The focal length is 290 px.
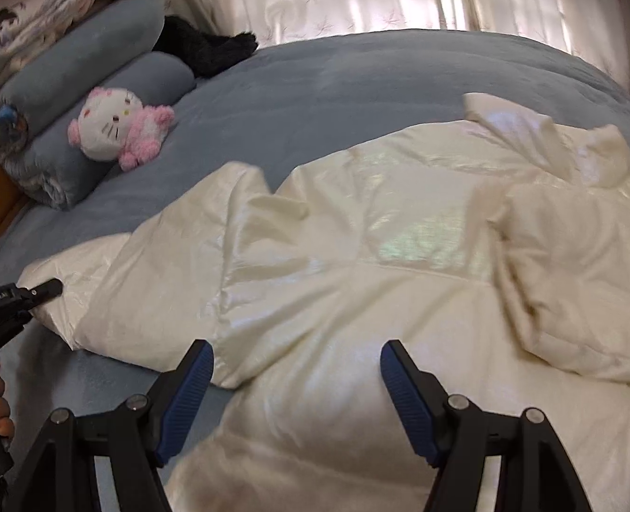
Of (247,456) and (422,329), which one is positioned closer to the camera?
(247,456)

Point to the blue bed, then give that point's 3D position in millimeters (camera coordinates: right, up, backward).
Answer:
(344, 84), at (57, 309, -456)

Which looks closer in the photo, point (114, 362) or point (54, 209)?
point (114, 362)

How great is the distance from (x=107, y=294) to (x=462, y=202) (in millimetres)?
295

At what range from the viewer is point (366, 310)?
0.510 ft

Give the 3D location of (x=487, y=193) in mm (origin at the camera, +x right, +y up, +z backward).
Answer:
(133, 49, -192)

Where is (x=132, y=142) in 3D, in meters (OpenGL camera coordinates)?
(-0.347, 0.225, -0.449)

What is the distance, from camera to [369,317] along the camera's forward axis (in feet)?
0.498

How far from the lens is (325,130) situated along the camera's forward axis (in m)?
0.365

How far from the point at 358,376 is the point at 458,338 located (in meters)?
0.057

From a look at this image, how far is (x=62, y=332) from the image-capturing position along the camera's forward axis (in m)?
0.188

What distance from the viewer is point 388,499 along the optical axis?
9.2cm

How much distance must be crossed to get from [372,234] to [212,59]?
937 millimetres

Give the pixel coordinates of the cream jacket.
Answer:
(344, 273)

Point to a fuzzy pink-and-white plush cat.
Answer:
(118, 127)

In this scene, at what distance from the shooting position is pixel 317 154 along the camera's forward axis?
0.333 metres

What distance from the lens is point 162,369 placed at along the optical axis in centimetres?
15.6

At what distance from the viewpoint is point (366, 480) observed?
0.332ft

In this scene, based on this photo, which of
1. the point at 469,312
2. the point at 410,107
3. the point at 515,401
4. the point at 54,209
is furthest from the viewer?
the point at 54,209

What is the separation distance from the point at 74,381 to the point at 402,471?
314mm
